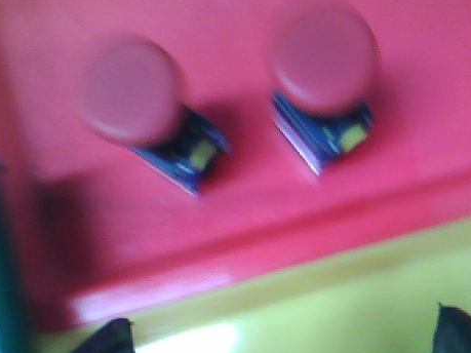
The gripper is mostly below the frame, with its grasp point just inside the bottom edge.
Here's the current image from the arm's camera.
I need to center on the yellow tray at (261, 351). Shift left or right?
left
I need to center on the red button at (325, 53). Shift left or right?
right
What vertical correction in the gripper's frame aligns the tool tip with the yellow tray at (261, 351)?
down by 8 cm
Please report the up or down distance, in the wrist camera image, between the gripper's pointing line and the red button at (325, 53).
up by 6 cm
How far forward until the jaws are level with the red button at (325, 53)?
roughly 9 cm
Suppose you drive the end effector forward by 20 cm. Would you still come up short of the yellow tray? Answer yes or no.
no
